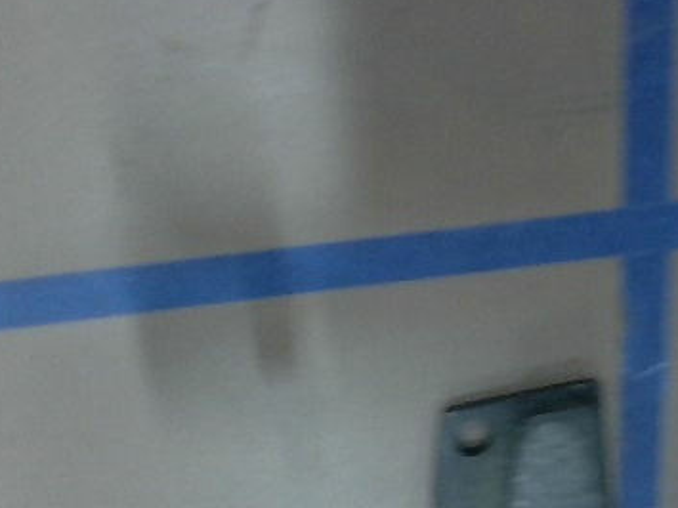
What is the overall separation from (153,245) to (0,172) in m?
0.029

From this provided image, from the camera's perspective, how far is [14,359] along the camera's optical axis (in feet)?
0.586

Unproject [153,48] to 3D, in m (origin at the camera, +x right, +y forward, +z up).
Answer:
(-0.031, 0.159, 0.035)

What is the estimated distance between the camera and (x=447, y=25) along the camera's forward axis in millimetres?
157

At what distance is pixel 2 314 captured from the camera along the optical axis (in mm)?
176

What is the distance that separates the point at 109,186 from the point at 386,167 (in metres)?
0.050

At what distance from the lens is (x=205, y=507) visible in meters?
0.188

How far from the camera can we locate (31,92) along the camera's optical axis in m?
0.162

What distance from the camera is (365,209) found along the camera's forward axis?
0.168 m

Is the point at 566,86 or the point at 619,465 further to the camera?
the point at 619,465

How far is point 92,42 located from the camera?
159mm

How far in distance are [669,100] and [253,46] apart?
0.251 ft

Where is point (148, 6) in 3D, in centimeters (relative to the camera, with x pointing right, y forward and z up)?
(-3.2, 15.7, 4.2)

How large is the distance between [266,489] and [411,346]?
4.4 centimetres

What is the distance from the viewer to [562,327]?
0.175 m

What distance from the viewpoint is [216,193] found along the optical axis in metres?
0.168

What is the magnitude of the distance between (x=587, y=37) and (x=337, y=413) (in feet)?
0.289

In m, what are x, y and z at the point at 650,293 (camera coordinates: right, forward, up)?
(0.062, 0.172, -0.008)

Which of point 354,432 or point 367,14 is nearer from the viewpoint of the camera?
point 367,14

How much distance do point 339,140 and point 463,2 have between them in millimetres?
33

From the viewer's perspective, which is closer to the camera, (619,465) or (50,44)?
(50,44)
